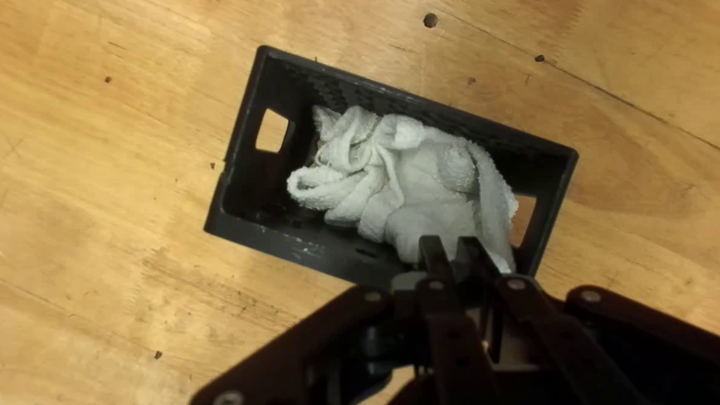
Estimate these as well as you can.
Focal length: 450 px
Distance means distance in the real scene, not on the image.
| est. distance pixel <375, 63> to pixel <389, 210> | 13.7 cm |
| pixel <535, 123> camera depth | 30.4 cm |
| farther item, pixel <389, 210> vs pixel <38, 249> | Pixel <38, 249> |
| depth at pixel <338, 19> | 30.5 cm |
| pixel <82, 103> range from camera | 31.8 cm |
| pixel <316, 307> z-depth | 32.1 cm |
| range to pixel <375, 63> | 30.6 cm |
